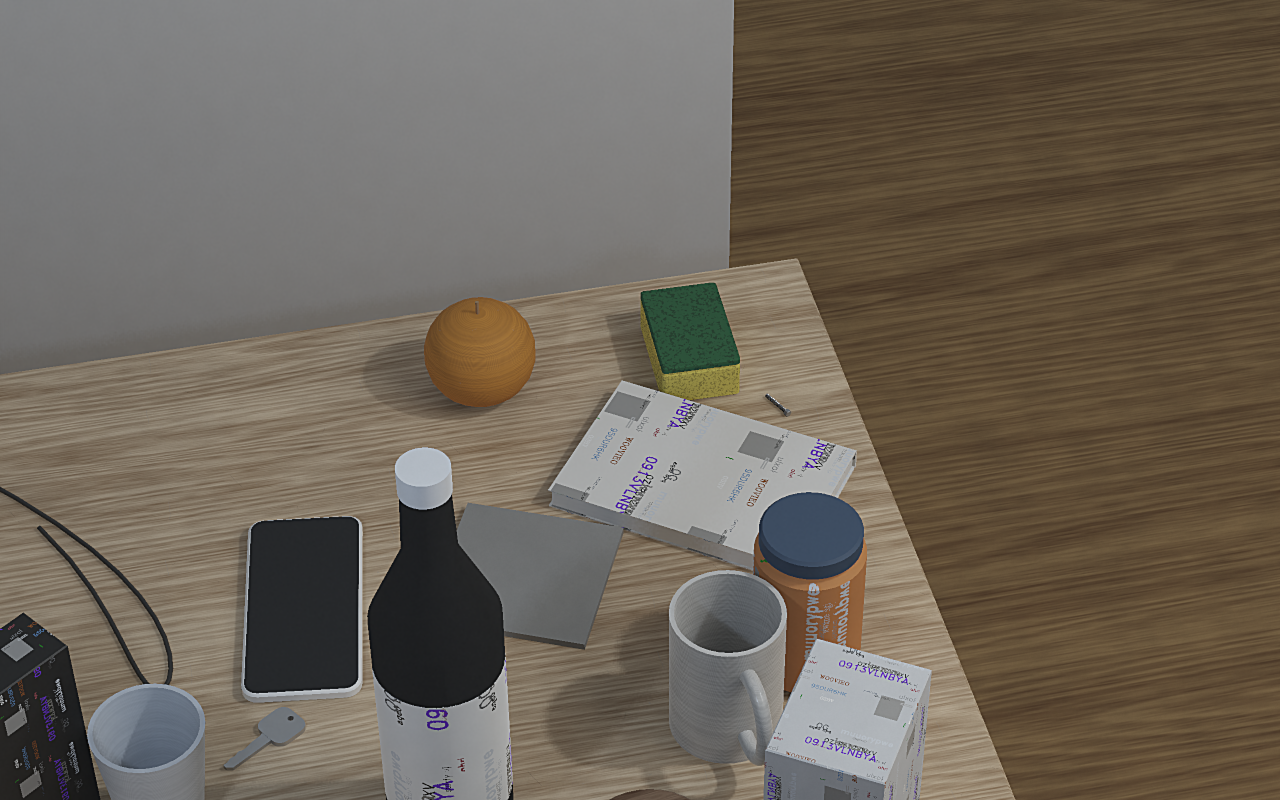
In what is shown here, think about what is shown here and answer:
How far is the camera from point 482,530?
1.89m

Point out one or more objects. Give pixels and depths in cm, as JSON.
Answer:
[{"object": "book", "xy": [691, 472], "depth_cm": 191.2}, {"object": "bottle", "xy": [438, 653], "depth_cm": 155.5}]

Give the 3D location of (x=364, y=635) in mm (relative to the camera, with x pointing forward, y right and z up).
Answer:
(1826, -178, -152)

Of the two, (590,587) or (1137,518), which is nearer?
(590,587)

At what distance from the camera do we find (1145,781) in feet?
8.32

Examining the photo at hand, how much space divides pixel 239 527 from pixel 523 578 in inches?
7.87

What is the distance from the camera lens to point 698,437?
1.94 metres

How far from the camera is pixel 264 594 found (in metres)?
1.84

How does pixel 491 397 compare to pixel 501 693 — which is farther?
pixel 491 397

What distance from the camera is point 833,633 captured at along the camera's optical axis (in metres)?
1.75

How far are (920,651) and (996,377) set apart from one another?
114.9 cm

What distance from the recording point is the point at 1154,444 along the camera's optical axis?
2.85 m

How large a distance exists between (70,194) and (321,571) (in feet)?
1.71

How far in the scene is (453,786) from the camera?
1.63 m

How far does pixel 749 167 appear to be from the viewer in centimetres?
319.2

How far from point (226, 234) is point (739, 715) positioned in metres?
0.77

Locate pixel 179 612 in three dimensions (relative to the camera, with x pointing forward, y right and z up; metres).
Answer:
(1.842, -0.300, -0.138)

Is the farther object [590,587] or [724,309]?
[724,309]
